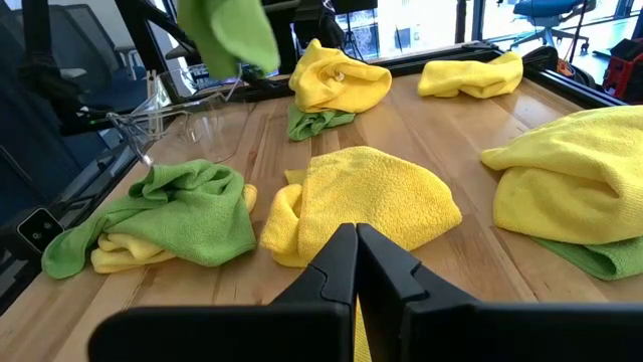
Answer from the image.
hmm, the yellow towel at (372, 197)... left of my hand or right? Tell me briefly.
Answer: My answer: right.
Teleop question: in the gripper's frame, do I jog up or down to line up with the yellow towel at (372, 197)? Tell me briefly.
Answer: The gripper should go down.
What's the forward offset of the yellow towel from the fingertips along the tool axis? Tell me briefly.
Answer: Estimated 179mm.
